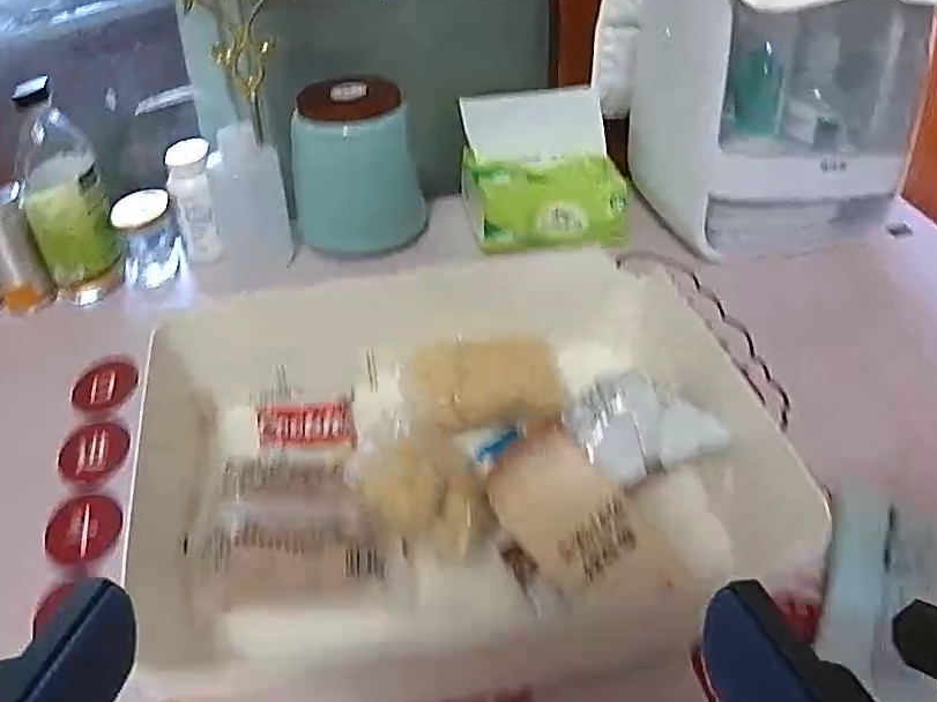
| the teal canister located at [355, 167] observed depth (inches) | 21.6 |
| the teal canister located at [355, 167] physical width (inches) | 3.9 |
